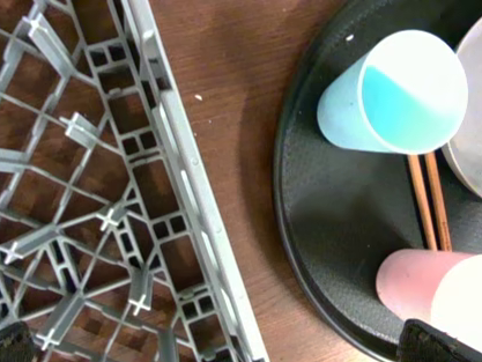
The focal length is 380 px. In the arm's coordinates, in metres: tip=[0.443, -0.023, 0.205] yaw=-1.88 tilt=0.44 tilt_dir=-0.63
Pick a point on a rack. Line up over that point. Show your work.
Rack: at (195, 208)
Going straight down, the gripper lands at: (179, 240)
Error right in the image ≈ 0.007 m
Error up in the image ≈ 0.028 m
Image right, in the arm's axes = (cos(yaw), sin(yaw)) = (cos(-1.88), sin(-1.88)) = (-0.304, -0.953)
Image up, in the arm's axes = (-sin(yaw), cos(yaw)) = (0.953, -0.304)
Move = error right × image right + error up × image up = 0.007 × (-0.304, -0.953) + 0.028 × (0.953, -0.304) = (0.025, -0.015) m
Target = tip + move = (0.443, -0.023) + (0.025, -0.015) = (0.468, -0.038) m
Distance to move = √(0.025² + (-0.015)²) = 0.029 m
Lined up before the move (within 0.02 m)? 0.029 ≥ 0.02, so no
